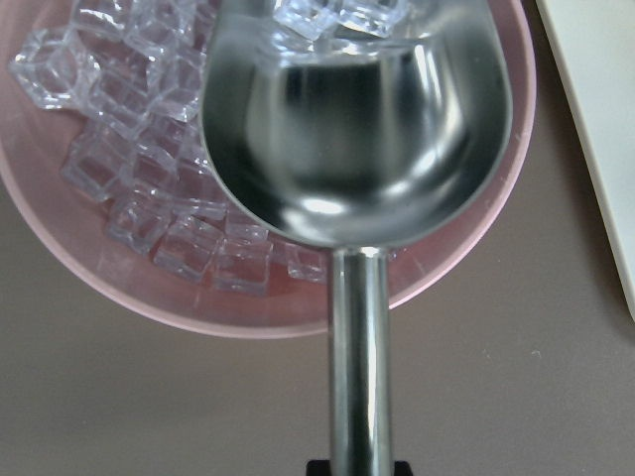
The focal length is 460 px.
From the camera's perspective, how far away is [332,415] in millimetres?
105

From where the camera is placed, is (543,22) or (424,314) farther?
(543,22)

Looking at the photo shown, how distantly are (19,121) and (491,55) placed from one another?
0.18m

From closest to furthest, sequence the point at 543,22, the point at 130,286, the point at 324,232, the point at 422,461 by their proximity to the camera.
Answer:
the point at 324,232
the point at 130,286
the point at 422,461
the point at 543,22

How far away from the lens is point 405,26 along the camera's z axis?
0.14 meters

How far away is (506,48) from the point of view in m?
0.19

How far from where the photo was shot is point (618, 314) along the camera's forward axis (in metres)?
0.26

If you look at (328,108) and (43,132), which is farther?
(43,132)

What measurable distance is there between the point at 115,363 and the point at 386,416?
0.602ft

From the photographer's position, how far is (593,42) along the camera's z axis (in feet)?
0.92

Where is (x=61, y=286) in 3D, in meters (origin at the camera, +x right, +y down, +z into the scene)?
(-0.137, 0.026, 0.244)

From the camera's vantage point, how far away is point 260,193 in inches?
5.07

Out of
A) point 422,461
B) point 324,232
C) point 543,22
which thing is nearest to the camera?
point 324,232

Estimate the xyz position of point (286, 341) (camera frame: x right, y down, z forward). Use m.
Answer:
(-0.017, 0.056, 0.245)

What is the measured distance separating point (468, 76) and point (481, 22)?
0.055 ft

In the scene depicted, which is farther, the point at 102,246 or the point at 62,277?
the point at 62,277

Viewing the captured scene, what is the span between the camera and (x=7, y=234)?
9.76 inches

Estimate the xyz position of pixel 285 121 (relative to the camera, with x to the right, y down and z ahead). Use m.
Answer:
(-0.010, -0.034, 0.135)

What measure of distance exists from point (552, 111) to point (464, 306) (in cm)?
13.0

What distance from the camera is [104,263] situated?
0.599ft

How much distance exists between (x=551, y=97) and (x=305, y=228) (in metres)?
0.23

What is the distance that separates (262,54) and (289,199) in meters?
0.05

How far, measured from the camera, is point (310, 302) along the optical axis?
0.633 ft
